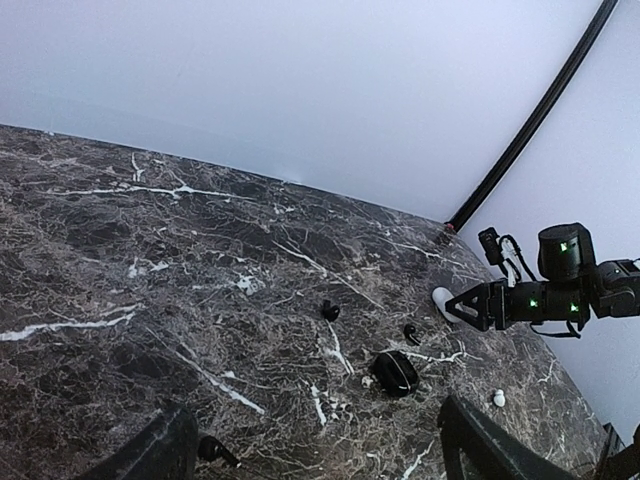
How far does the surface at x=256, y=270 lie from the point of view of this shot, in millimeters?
Roughly 375 mm.

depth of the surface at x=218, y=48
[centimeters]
Roughly 41.6 cm.

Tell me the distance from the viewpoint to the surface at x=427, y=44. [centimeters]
Roughly 53.3 cm.

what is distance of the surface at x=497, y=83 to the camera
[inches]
Roughly 26.0 in.

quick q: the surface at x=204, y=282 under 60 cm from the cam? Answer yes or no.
Yes.

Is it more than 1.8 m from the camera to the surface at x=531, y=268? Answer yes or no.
No.

